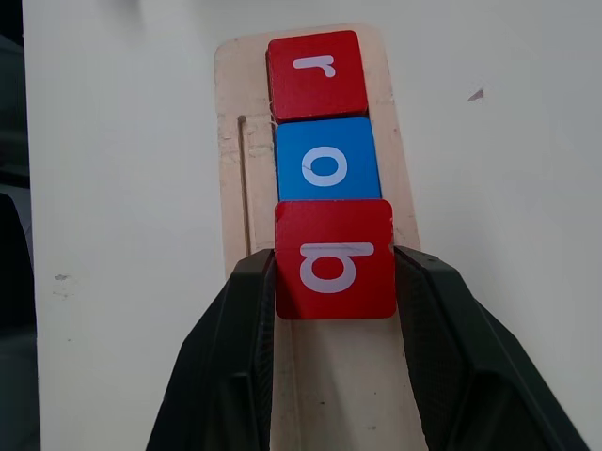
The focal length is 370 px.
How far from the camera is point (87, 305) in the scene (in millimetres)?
133

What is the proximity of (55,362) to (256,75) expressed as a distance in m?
0.124

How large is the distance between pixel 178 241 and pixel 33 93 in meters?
0.088

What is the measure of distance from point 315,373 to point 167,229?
2.80 inches

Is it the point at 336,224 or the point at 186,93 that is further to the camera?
the point at 186,93

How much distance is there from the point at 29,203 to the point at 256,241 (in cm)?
9.4

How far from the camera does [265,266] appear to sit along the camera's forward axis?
0.283 ft

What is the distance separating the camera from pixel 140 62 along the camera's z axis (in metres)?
0.148

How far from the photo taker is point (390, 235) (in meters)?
0.098

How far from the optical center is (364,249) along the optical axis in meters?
0.097

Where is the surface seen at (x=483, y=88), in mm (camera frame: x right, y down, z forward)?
(70, -50, 138)

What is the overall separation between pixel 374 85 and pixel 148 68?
8.9 centimetres

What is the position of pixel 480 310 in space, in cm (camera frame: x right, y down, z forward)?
(3.3, 1.6, 6.7)

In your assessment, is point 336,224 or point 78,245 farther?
point 78,245

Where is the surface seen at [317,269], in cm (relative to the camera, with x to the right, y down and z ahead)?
(0.6, 1.2, 9.6)

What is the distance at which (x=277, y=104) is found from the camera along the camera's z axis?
5.07 inches

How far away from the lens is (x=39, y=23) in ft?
0.510

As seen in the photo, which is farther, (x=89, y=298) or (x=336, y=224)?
(x=89, y=298)

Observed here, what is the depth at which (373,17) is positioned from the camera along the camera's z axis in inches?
5.54

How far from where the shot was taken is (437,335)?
6.8cm

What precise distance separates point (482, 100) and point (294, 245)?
9.5 centimetres
